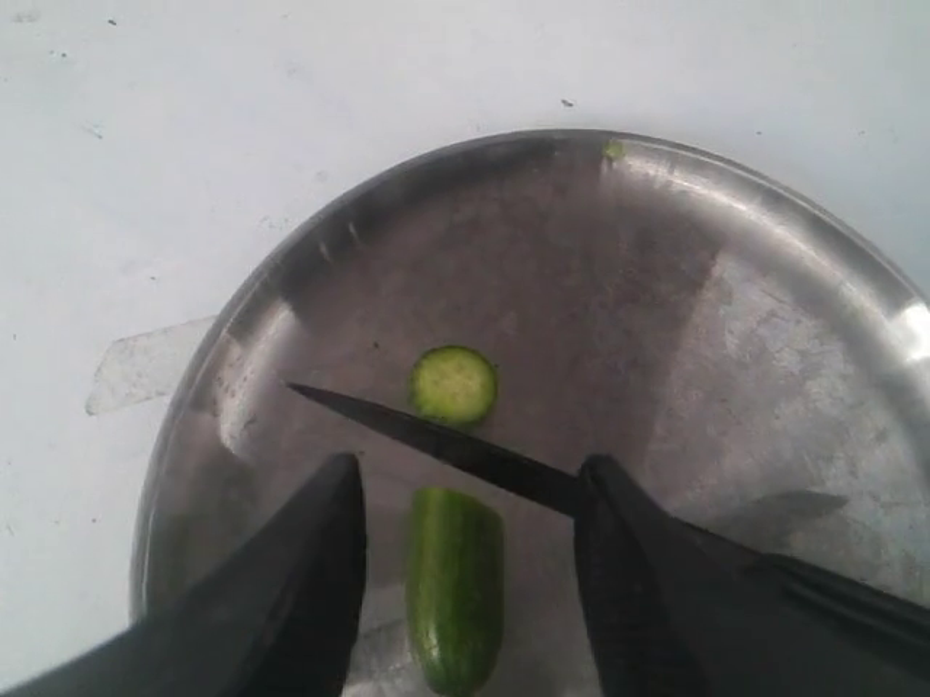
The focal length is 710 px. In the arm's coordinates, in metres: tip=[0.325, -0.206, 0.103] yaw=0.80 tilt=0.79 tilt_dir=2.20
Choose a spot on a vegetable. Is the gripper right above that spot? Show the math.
Vegetable: pixel (455, 581)
Where the gripper would land: (427, 547)
Offset right in the picture ~ 0.007 m
Offset up in the picture ~ -0.007 m
Picture right, in the arm's axes = (cos(yaw), sin(yaw)) = (cos(0.80), sin(0.80)) = (0.697, 0.717)
Picture up, in the arm's axes = (-sin(yaw), cos(yaw)) = (-0.717, 0.697)
Move = offset right * picture right + offset up * picture up = 0.007 * (0.697, 0.717) + (-0.007) * (-0.717, 0.697) = (0.010, 0.000) m
New position = tip + move = (0.325, -0.206) + (0.010, 0.000) = (0.335, -0.206) m
Length of the move = sqrt(0.010**2 + 0.000**2) = 0.010 m
Lined up (within 0.02 m)? 0.010 < 0.02, so yes
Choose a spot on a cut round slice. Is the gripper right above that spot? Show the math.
Cut round slice: pixel (455, 382)
Where the gripper would land: (427, 547)
Offset right in the picture ~ 0.008 m
Offset up in the picture ~ 0.045 m
Picture right, in the arm's axes = (cos(yaw), sin(yaw)) = (cos(0.80), sin(0.80)) = (0.697, 0.717)
Picture up, in the arm's axes = (-sin(yaw), cos(yaw)) = (-0.717, 0.697)
Move = offset right * picture right + offset up * picture up = 0.008 * (0.697, 0.717) + 0.045 * (-0.717, 0.697) = (-0.027, 0.037) m
New position = tip + move = (0.325, -0.206) + (-0.027, 0.037) = (0.298, -0.169) m
Length of the move = sqrt((-0.027)**2 + 0.037**2) = 0.046 m
Lined up (within 0.02 m)? 0.046 >= 0.02, so no
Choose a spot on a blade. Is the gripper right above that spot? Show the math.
Blade: pixel (436, 440)
Where the gripper would land: (427, 547)
Offset right in the picture ~ 0.004 m
Offset up in the picture ~ 0.032 m
Picture right, in the arm's axes = (cos(yaw), sin(yaw)) = (cos(0.80), sin(0.80)) = (0.697, 0.717)
Picture up, in the arm's axes = (-sin(yaw), cos(yaw)) = (-0.717, 0.697)
Move = offset right * picture right + offset up * picture up = 0.004 * (0.697, 0.717) + 0.032 * (-0.717, 0.697) = (-0.020, 0.025) m
New position = tip + move = (0.325, -0.206) + (-0.020, 0.025) = (0.305, -0.181) m
Length of the move = sqrt((-0.020)**2 + 0.025**2) = 0.032 m
Lined up (within 0.02 m)? 0.032 >= 0.02, so no
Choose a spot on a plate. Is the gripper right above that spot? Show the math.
Plate: pixel (785, 336)
Where the gripper would land: (427, 547)
Offset right in the picture ~ 0.121 m
Offset up in the picture ~ 0.072 m
Picture right, in the arm's axes = (cos(yaw), sin(yaw)) = (cos(0.80), sin(0.80)) = (0.697, 0.717)
Picture up, in the arm's axes = (-sin(yaw), cos(yaw)) = (-0.717, 0.697)
Move = offset right * picture right + offset up * picture up = 0.121 * (0.697, 0.717) + 0.072 * (-0.717, 0.697) = (0.033, 0.137) m
New position = tip + move = (0.325, -0.206) + (0.033, 0.137) = (0.358, -0.069) m
Length of the move = sqrt(0.033**2 + 0.137**2) = 0.141 m
Lined up (within 0.02 m)? 0.141 >= 0.02, so no
